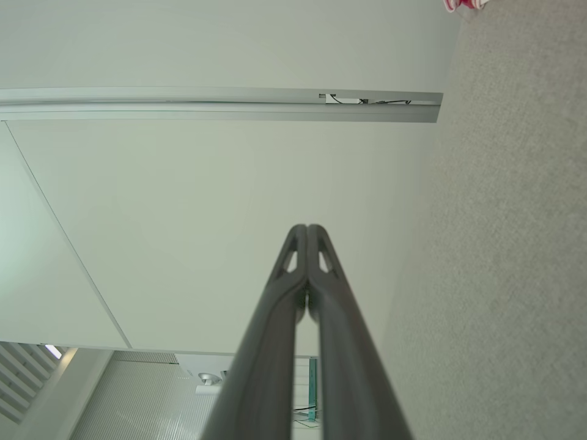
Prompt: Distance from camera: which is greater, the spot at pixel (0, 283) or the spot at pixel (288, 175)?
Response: The spot at pixel (0, 283).

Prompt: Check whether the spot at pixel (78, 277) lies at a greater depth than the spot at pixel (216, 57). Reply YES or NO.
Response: YES.

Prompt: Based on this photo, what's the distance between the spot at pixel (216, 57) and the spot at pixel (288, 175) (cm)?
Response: 29.3 centimeters.

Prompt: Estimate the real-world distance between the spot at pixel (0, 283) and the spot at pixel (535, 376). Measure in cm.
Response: 150.2 centimeters.

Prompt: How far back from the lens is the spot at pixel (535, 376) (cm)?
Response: 16.9 centimeters.

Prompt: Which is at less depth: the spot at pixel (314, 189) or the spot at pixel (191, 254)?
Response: The spot at pixel (314, 189).

